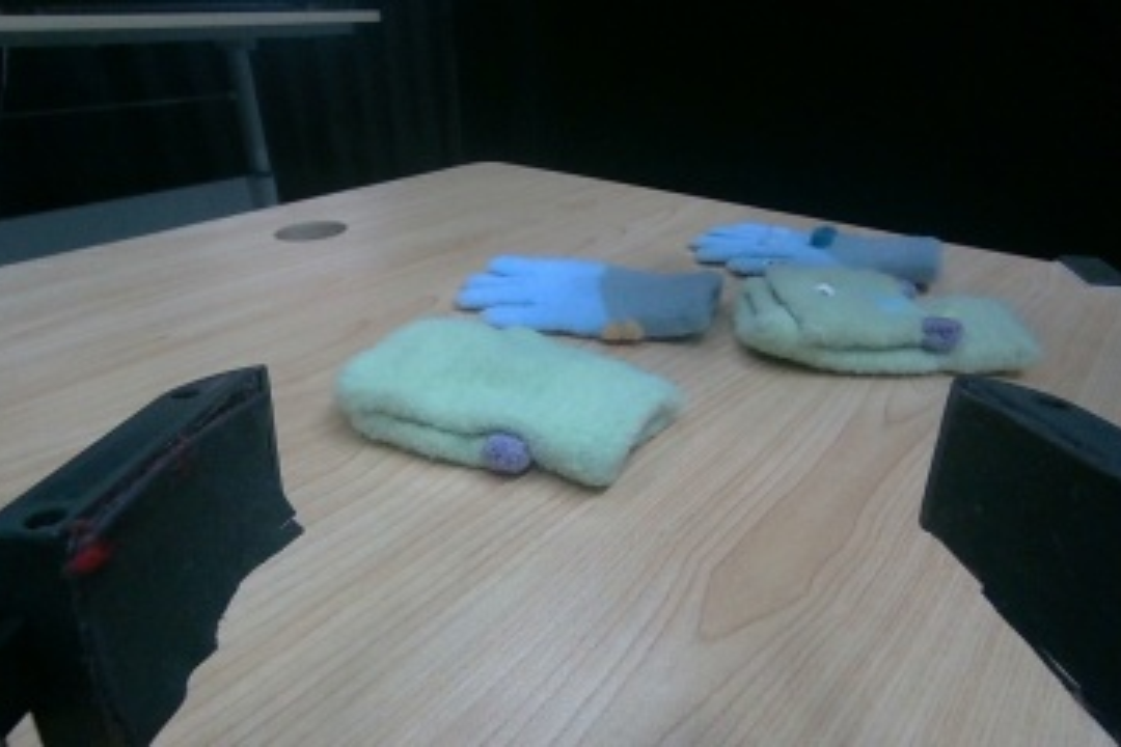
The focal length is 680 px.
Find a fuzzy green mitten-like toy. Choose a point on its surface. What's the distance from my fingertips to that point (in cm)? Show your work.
Where the fingertips would meet: pixel (599, 412), depth: about 11.2 cm
Fuzzy green mitten-like toy: pixel (839, 319), depth: about 26.6 cm
Forward = object depth - fingertip depth = 26.6 - 11.2 = 15.4 cm
Right of the fingertips: about 11.0 cm
Down from the fingertips: about -2.8 cm
Straight-line distance = sqrt(forward^2 + right^2 + down^2) = sqrt(15.4^2 + 11.0^2 + (-2.8)^2) = 19.1 cm
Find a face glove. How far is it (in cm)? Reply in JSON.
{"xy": [605, 303], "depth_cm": 31.5}
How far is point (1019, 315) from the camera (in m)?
0.323
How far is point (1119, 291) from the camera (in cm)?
34.9
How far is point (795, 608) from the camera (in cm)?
16.8
